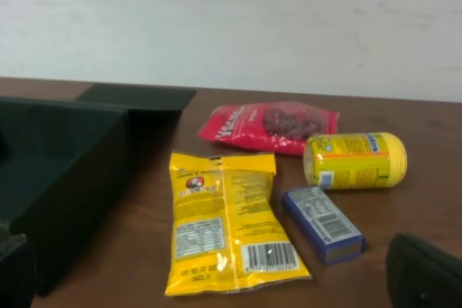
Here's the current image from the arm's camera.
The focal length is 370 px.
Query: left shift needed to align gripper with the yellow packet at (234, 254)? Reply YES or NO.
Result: NO.
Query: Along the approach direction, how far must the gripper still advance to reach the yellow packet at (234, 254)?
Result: 146 millimetres.
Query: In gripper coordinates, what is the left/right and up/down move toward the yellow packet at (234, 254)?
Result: Right 22 millimetres and down 135 millimetres.
